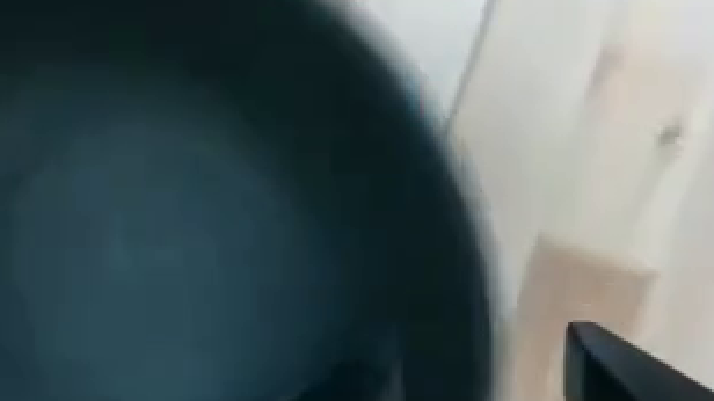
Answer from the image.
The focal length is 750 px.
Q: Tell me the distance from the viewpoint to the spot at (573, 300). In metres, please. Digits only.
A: 0.268
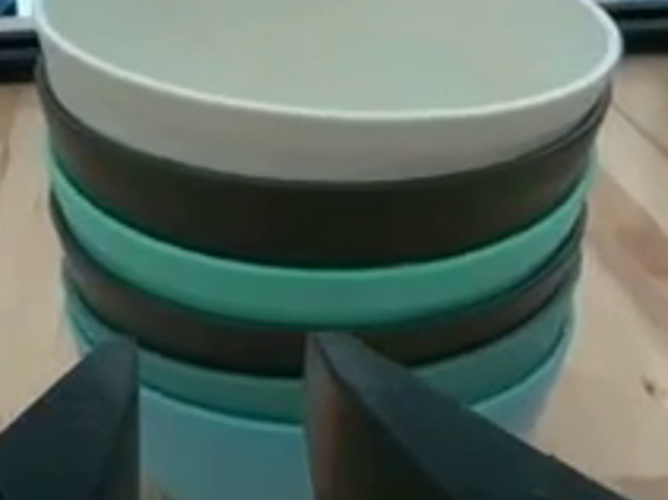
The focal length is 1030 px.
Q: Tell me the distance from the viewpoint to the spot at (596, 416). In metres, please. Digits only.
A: 0.394
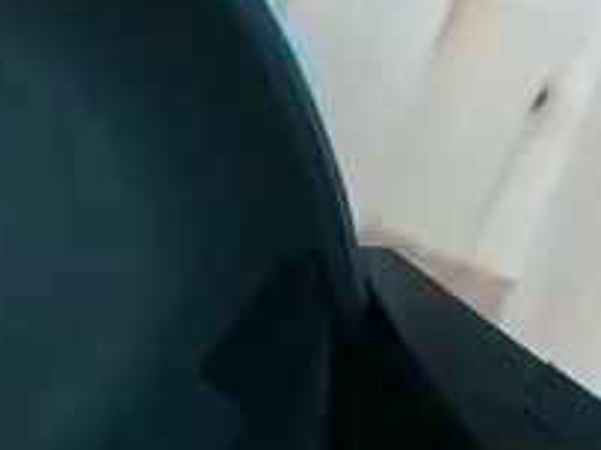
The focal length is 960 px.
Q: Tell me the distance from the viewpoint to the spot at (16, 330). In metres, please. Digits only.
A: 0.148
